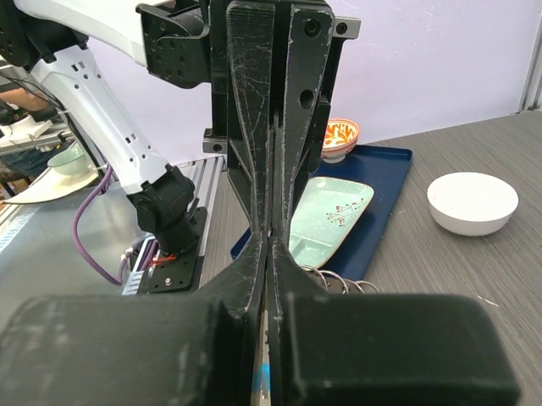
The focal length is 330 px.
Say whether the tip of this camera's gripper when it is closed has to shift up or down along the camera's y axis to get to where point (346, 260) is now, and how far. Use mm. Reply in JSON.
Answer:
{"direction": "down", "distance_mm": 65}

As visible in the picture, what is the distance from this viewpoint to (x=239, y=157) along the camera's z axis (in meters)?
0.187

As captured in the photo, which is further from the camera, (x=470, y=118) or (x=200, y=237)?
(x=470, y=118)

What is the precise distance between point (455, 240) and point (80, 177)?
0.850m

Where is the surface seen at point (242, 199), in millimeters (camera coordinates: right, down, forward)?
(-18, -2, 197)

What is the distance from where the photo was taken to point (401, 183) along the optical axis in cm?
58.4

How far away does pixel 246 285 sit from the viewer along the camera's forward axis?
8.7 centimetres

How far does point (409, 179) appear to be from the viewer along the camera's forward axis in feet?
1.954

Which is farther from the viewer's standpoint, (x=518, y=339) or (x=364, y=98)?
(x=364, y=98)

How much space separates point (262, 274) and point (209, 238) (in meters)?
0.500

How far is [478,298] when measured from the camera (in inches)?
15.42

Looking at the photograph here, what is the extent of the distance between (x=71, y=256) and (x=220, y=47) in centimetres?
60.6

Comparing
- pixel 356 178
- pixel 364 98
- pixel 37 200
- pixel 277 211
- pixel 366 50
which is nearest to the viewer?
pixel 277 211

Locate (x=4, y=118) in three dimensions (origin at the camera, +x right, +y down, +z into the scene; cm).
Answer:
(-101.2, -31.7, 124.1)

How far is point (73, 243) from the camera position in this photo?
0.661m

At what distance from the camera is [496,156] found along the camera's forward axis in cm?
59.7

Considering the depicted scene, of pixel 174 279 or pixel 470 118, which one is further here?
pixel 470 118

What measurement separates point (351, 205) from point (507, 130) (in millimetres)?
383

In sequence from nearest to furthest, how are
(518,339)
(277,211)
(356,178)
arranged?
(277,211) → (518,339) → (356,178)

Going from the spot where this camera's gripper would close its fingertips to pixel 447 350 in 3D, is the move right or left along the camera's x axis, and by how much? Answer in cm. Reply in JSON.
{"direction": "right", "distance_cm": 1.9}

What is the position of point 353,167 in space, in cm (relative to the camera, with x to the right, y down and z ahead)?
(16.2, -7.1, 66.3)

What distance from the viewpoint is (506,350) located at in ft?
1.117

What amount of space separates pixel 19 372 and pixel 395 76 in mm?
789

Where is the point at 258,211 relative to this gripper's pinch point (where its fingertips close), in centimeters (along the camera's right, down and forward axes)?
(-0.4, -1.4, 0.9)

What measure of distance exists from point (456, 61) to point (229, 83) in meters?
0.698

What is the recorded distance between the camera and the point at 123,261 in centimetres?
57.3

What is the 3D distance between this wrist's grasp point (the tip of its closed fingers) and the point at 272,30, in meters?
0.099
